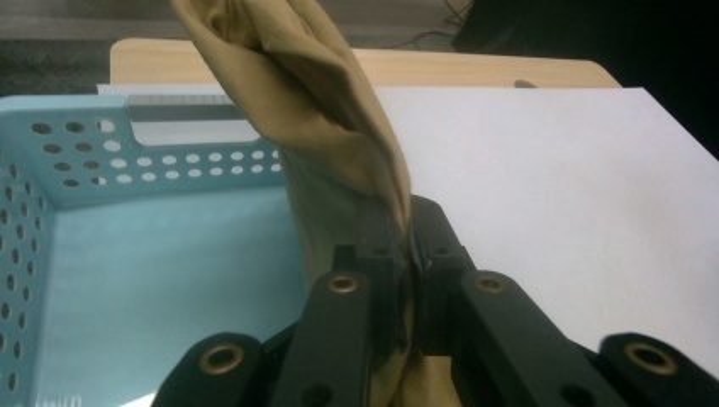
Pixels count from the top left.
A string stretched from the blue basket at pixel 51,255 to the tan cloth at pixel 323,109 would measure 22.9 cm.
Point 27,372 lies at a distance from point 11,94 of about 116.6 cm.
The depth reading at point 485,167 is 40.0 cm.
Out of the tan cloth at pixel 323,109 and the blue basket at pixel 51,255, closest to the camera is the tan cloth.
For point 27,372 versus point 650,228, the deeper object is point 650,228.
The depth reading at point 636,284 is 36.9 cm.
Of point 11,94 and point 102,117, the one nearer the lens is point 102,117.
